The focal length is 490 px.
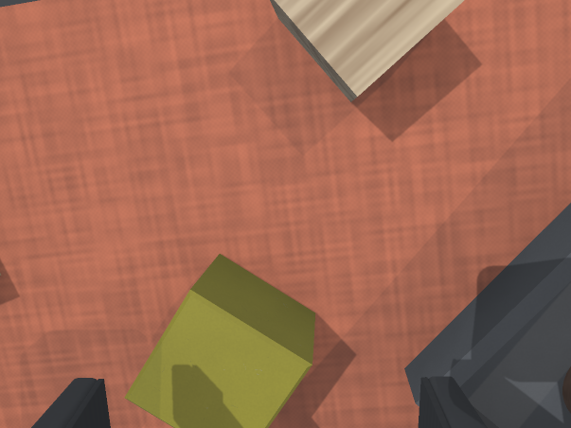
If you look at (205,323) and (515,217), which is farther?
(515,217)

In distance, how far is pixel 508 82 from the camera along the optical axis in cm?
18.9

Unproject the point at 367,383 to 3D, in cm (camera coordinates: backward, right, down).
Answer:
(-21.7, 3.7, 7.6)

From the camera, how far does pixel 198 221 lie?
210 mm

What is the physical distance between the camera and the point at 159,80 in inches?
7.88

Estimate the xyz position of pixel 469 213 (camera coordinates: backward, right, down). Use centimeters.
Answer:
(-20.0, 7.5, 0.0)

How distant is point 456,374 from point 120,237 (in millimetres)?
149

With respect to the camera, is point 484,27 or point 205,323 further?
point 484,27

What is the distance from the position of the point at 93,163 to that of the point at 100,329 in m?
0.08

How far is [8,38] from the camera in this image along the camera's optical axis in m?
0.20

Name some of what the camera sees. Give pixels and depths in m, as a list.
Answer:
- block (227, 358): 0.167 m

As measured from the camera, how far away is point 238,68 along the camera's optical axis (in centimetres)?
19.7

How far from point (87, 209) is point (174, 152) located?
0.05 m

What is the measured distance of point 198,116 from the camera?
202mm

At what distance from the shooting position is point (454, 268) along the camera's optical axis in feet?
0.67

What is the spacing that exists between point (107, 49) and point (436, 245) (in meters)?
0.16

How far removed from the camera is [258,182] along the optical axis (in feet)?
0.67

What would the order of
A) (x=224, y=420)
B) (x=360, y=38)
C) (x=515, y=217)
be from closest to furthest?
1. (x=360, y=38)
2. (x=224, y=420)
3. (x=515, y=217)
